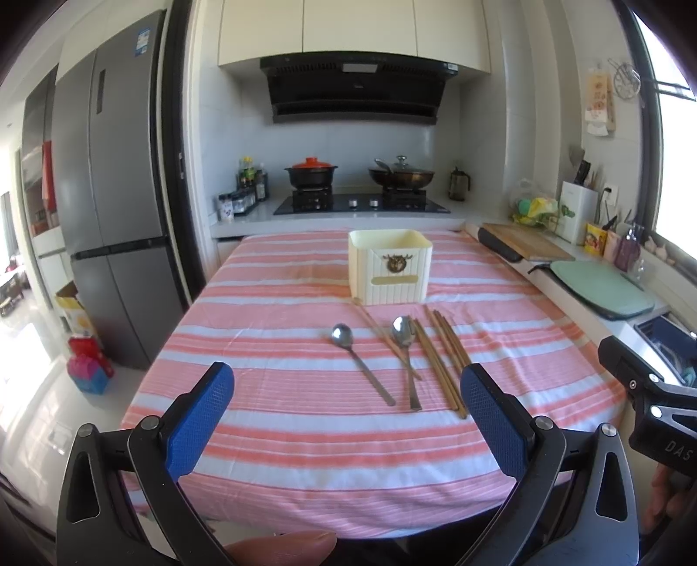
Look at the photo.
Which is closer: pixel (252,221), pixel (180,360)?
pixel (180,360)
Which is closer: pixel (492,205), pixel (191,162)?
pixel (191,162)
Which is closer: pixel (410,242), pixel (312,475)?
pixel (312,475)
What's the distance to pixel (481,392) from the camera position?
8.7cm
